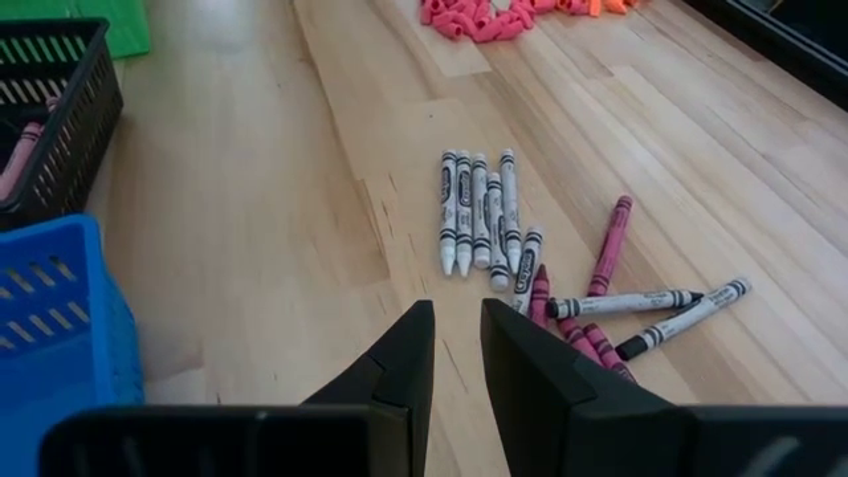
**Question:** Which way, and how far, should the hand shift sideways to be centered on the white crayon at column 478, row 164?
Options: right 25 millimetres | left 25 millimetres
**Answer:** right 25 millimetres

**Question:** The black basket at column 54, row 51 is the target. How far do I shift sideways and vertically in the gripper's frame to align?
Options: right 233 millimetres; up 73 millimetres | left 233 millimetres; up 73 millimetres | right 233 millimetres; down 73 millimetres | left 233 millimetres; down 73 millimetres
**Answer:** left 233 millimetres; up 73 millimetres

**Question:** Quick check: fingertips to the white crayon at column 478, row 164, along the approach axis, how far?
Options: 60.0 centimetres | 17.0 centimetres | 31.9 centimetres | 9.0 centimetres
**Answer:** 17.0 centimetres

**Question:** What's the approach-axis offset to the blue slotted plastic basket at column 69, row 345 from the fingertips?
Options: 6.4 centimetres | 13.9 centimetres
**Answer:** 6.4 centimetres

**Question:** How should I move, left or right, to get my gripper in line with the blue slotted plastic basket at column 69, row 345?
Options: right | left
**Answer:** left

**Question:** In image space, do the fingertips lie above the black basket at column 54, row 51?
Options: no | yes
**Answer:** no

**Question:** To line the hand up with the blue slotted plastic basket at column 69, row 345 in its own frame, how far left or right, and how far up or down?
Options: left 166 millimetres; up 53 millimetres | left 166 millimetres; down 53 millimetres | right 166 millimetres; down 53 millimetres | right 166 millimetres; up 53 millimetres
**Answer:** left 166 millimetres; down 53 millimetres

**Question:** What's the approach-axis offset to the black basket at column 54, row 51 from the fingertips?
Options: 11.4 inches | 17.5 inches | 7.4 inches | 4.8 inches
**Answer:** 7.4 inches

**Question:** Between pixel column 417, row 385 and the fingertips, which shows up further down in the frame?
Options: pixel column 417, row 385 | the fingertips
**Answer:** pixel column 417, row 385

